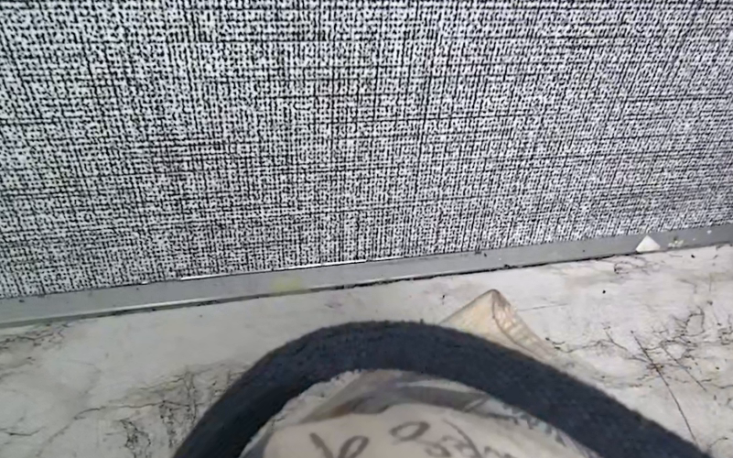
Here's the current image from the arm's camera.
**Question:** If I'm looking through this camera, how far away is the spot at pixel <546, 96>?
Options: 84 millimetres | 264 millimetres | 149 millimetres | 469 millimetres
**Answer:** 469 millimetres

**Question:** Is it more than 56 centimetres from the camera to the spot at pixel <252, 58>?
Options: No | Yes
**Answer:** No

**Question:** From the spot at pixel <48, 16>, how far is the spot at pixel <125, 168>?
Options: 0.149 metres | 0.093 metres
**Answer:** 0.093 metres

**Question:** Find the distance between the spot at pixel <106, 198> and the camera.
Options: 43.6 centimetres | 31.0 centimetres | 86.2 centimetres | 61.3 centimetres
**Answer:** 43.6 centimetres

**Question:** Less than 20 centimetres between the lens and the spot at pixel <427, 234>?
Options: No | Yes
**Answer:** No

